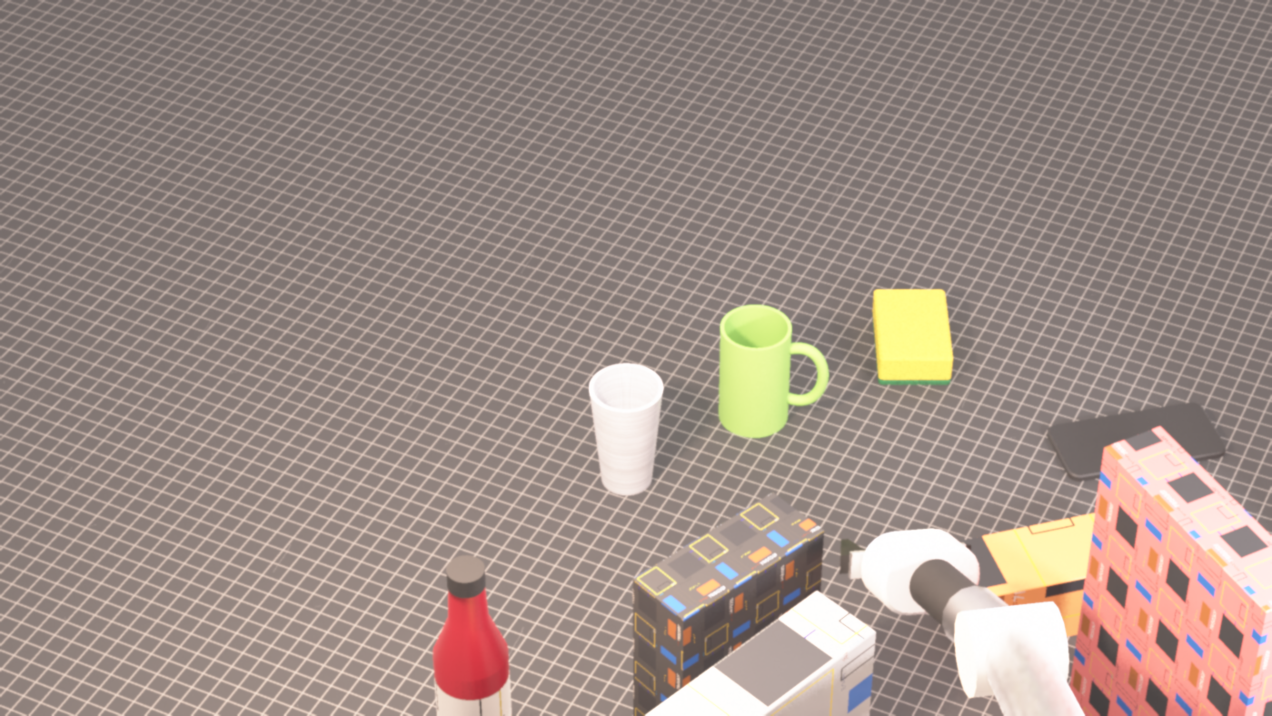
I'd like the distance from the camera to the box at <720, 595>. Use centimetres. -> 212
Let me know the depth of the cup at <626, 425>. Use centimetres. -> 243
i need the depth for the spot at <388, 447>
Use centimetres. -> 255
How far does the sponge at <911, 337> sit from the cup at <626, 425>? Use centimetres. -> 34
